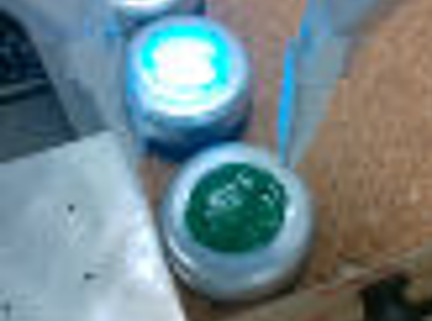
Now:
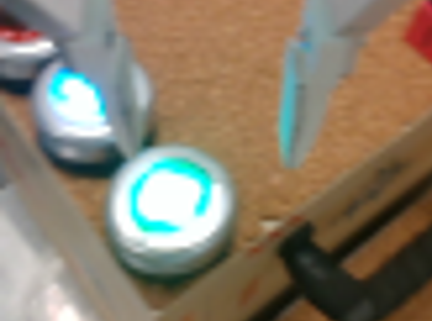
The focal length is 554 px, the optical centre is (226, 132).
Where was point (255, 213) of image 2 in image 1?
[338, 250]
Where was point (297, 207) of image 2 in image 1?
[392, 258]
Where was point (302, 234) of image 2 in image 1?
[393, 286]
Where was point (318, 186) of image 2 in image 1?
[426, 240]
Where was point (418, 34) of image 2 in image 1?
out of view
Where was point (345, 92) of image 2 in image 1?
out of view
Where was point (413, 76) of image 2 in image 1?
out of view
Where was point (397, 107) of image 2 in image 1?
out of view
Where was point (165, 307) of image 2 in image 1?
out of view
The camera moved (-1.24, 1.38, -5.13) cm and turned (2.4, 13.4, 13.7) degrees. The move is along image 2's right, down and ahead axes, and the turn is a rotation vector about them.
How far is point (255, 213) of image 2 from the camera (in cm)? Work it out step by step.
In image 1: (338, 250)
Lens distortion: small
With the camera's turn undone = (338, 250) rotated by (-2.4, -13.4, -13.7) degrees = (236, 257)
Parallax in y = 257 − 213 = 44 px
Pixels from centre = 257 − 132 = 125 px
Depth = (focal length × move down − pixels from centre × move ahead) / parallax = (554 × 1.38 − 125 × (-5.13)) / 44 = (764.52 − (-641.25)) / 44 = 1405.77 / 44 = 31.9 cm
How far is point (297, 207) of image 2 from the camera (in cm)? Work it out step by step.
In image 1: (392, 258)
Lens distortion: small
With the camera's turn undone = (392, 258) rotated by (-2.4, -13.4, -13.7) degrees = (286, 250)
Parallax in y = 250 − 207 = 43 px
Pixels from centre = 250 − 132 = 118 px
Depth = (focal length × move down − pixels from centre × move ahead) / parallax = (554 × 1.38 − 118 × (-5.13)) / 43 = (764.52 − (-605.34)) / 43 = 1369.86 / 43 = 31.9 cm
